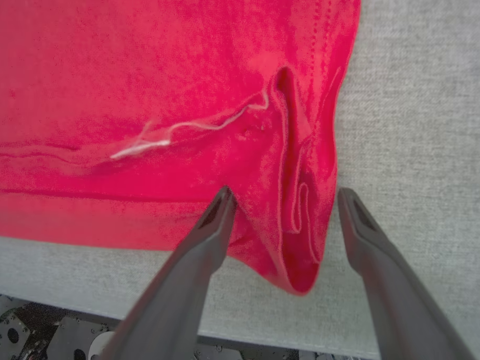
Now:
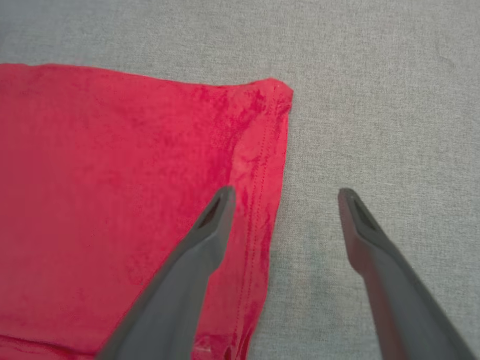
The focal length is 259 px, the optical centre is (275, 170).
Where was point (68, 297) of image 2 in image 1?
[61, 77]
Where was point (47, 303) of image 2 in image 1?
[37, 93]
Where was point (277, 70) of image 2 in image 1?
out of view
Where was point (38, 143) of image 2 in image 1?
out of view
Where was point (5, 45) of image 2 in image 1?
out of view
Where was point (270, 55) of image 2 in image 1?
out of view
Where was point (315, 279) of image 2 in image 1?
out of view
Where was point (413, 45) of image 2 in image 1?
out of view
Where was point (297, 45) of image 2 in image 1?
out of view
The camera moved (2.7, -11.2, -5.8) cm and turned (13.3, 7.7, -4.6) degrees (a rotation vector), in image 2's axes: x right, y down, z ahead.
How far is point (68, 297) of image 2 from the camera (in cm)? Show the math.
Match in image 1: (61, 77)
Lens distortion: too large to triangulate
Depth ≈ 17.0 cm
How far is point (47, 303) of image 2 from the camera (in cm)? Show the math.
Match in image 1: (37, 93)
Lens distortion: too large to triangulate
Depth ≈ 17.0 cm
